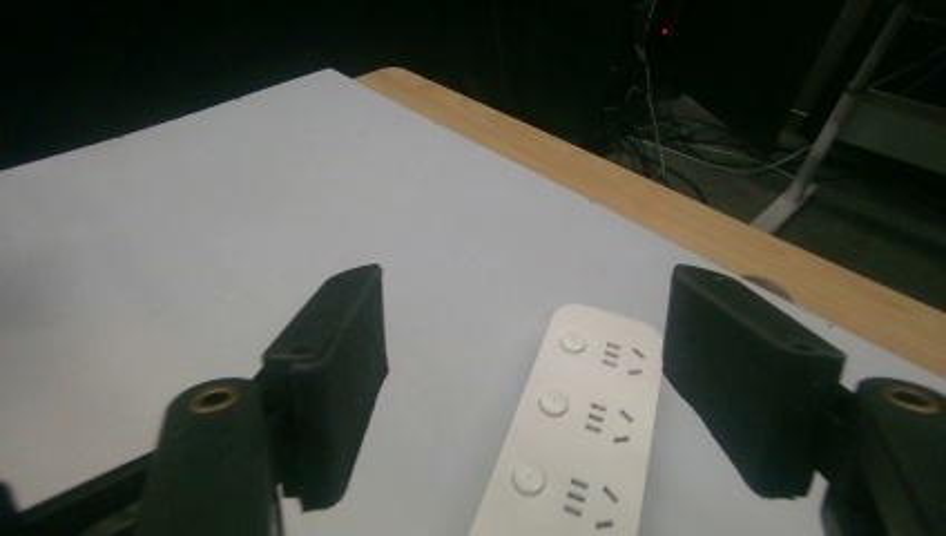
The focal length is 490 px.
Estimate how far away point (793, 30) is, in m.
1.50
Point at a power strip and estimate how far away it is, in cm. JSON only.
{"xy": [570, 474], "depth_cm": 22.3}
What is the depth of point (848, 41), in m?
1.65
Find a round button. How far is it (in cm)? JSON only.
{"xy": [527, 474], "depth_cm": 22.1}
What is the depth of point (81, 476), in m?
0.24
